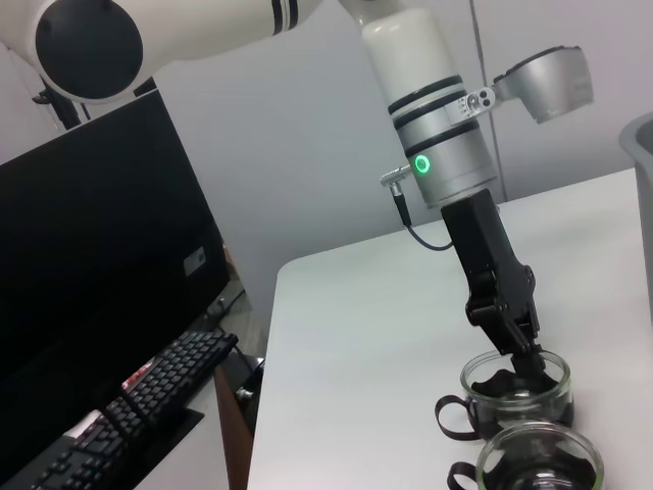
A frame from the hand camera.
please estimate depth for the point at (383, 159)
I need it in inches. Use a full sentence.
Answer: Measured from the camera, the point at (383, 159) is 32.8 in away.
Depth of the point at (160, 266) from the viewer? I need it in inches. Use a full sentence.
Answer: From the lens, the point at (160, 266) is about 36.1 in away.
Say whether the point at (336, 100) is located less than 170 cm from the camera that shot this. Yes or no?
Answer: yes
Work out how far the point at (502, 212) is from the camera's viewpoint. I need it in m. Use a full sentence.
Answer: The camera sees the point at (502, 212) at a depth of 0.757 m.
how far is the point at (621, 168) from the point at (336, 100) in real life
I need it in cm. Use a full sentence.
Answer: As the crow flies, the point at (336, 100) to the point at (621, 168) is 38.3 cm.
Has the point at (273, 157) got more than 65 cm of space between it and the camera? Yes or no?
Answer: yes
